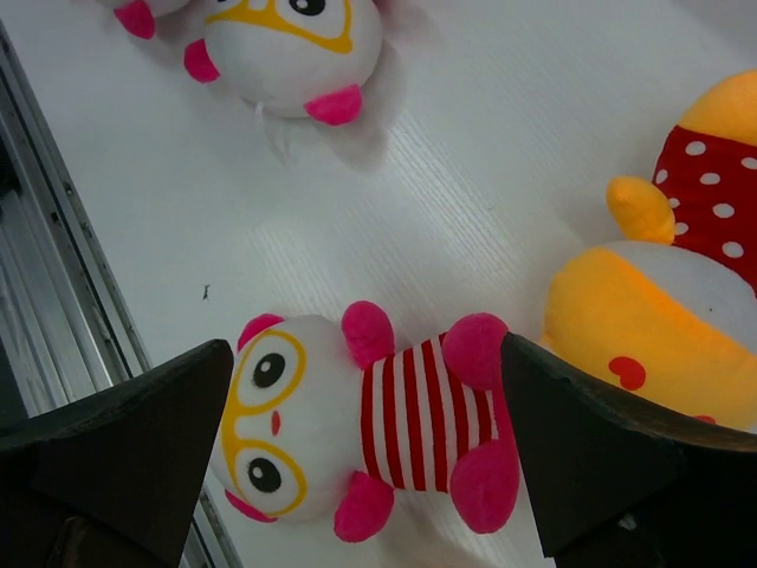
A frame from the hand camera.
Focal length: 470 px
In image terms, is the white-faced stuffed toy at <140, 26> left of the end effector? (Y/N)

Y

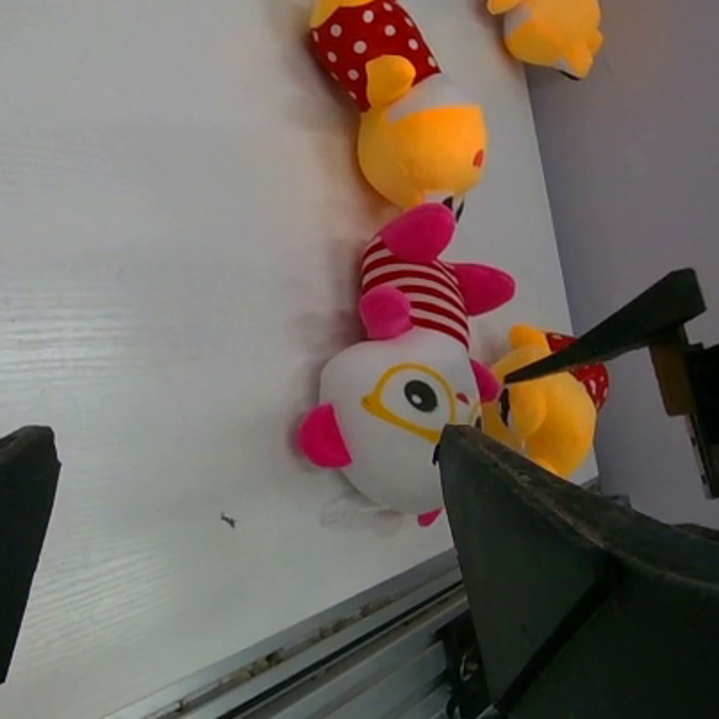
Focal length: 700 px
In image terms, is the toy at <405, 382> left of the end effector? (Y/N)

N

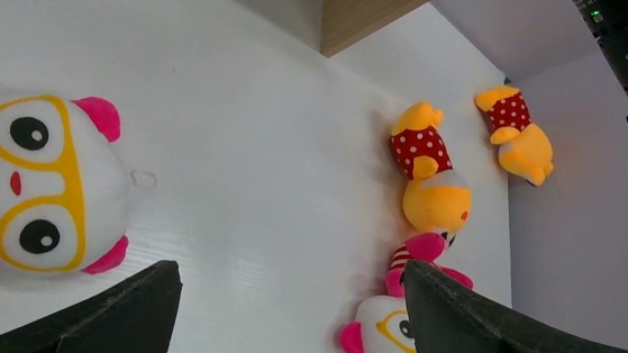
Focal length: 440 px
In image terms, is the white toy at <379, 338> left of the end effector? (Y/N)

N

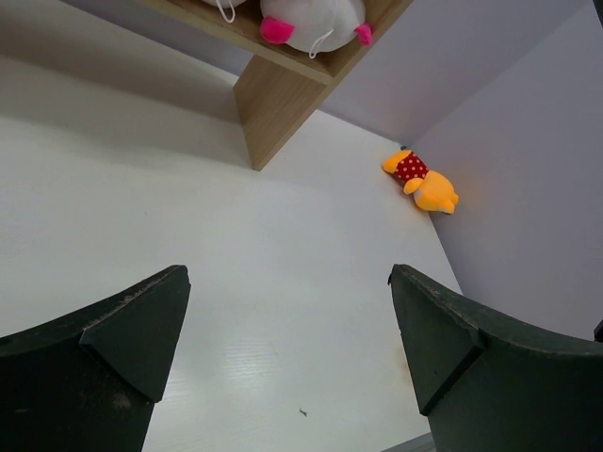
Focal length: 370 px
In image terms, is the shelf board at <198, 14> left of the end effector? (Y/N)

Y

